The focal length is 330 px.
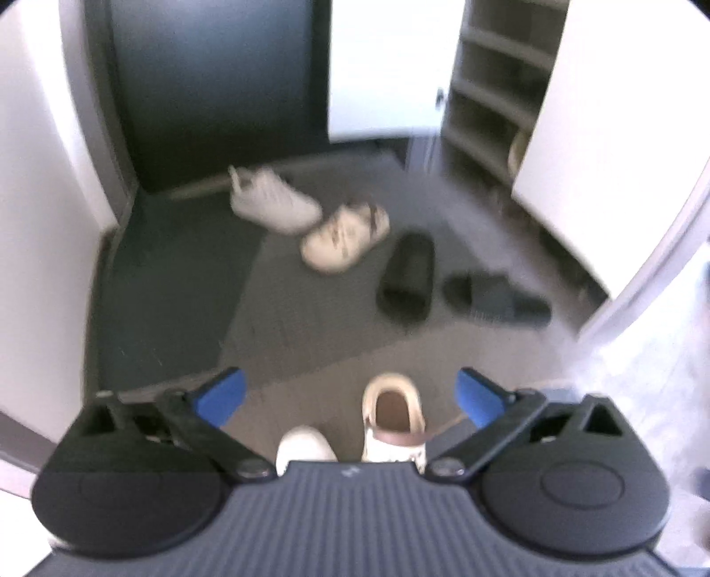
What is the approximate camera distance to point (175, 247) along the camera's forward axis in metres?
0.81

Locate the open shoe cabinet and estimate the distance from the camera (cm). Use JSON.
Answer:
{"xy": [488, 116], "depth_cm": 95.4}

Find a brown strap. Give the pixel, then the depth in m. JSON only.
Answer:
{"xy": [400, 437], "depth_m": 0.458}

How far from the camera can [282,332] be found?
26.58 inches

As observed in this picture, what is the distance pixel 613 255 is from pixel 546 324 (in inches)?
9.64

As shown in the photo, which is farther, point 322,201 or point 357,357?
point 322,201

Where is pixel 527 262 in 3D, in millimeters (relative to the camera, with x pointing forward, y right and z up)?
(868, 510, 98)

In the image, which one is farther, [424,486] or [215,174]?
[215,174]

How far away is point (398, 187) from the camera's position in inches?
40.41

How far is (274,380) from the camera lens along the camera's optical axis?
1.992 ft

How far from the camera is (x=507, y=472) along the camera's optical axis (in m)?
0.06

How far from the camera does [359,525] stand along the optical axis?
0.05 meters

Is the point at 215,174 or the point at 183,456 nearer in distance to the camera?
the point at 183,456

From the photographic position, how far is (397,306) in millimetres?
717

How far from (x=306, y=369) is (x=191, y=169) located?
0.79 metres

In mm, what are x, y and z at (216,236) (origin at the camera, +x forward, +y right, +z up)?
(845, -377, 163)

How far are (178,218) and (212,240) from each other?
0.18m

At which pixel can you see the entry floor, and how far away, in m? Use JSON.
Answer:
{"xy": [311, 346], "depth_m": 0.659}

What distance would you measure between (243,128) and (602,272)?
1.09 m

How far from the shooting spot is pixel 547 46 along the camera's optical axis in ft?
2.24
